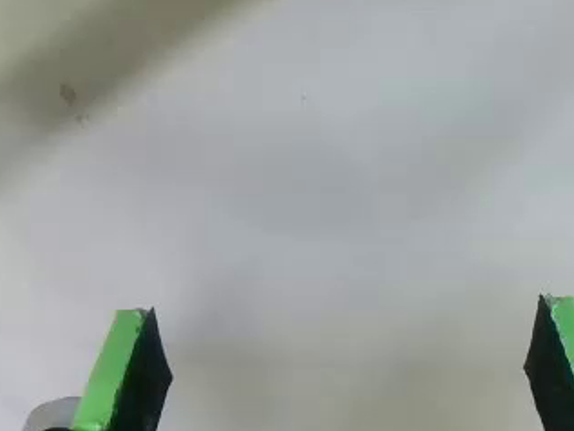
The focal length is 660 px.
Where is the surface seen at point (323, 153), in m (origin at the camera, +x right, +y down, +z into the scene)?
(0.013, -0.023, 0.239)

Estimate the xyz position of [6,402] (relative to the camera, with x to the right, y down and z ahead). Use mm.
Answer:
(-126, 85, 269)

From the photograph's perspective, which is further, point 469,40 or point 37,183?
point 37,183

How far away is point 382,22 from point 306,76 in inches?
1.37

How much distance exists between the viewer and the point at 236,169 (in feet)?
0.81

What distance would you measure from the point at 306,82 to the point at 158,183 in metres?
0.07

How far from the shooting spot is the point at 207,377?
0.25 metres

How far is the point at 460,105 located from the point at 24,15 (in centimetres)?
18.7

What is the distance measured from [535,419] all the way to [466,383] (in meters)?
0.03

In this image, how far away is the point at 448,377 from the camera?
0.23 metres

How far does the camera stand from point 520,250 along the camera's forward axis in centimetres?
22.6

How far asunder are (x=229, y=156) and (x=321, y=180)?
0.04 meters

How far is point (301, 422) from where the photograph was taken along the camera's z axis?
0.799 ft

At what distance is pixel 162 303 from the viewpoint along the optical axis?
25.3cm

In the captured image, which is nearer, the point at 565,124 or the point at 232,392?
the point at 565,124

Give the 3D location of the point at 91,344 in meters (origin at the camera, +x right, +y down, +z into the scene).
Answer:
(-0.080, 0.054, 0.260)

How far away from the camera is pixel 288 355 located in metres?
0.24

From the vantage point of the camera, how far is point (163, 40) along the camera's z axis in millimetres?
250

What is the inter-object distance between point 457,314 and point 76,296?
150 mm

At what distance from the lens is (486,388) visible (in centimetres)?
23.0

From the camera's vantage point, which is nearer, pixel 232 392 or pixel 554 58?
pixel 554 58
